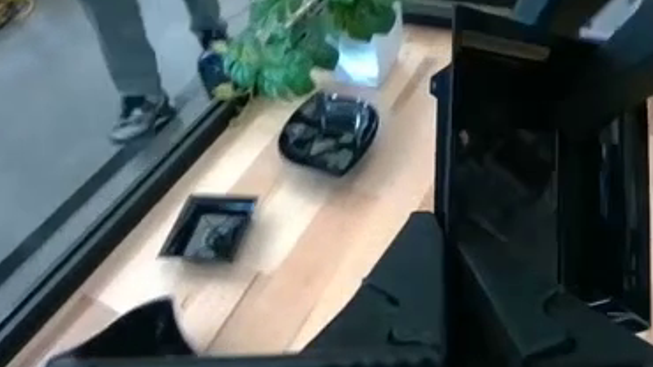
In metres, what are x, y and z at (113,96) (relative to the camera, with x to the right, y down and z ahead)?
(-0.784, -0.330, 2.224)

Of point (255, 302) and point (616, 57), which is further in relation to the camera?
point (255, 302)

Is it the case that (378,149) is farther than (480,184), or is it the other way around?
(378,149)

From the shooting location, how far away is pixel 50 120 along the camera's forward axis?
219.4 cm

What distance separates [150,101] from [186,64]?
32.4cm

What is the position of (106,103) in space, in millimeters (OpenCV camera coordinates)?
(-798, -300, 2197)

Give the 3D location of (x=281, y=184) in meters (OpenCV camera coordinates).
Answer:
(-0.037, 0.000, 0.497)

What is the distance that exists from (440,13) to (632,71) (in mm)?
523

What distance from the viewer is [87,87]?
7.547 ft

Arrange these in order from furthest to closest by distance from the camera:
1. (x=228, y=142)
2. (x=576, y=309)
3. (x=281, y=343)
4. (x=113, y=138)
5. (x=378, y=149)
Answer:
(x=113, y=138) → (x=228, y=142) → (x=378, y=149) → (x=281, y=343) → (x=576, y=309)

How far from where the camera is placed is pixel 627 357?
57 millimetres

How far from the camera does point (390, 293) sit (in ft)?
0.240

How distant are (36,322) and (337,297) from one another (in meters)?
0.222

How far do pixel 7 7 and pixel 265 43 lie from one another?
2868 mm

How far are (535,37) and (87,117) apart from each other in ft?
7.365

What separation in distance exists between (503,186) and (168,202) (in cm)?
42.7

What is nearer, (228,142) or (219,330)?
(219,330)

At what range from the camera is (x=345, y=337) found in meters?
0.063

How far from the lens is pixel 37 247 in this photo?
69.98 inches

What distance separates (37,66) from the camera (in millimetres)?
2481

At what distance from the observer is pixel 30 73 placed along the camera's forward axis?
2459 mm

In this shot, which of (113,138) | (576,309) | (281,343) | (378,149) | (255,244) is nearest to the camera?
(576,309)

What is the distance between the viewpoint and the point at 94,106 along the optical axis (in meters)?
2.196
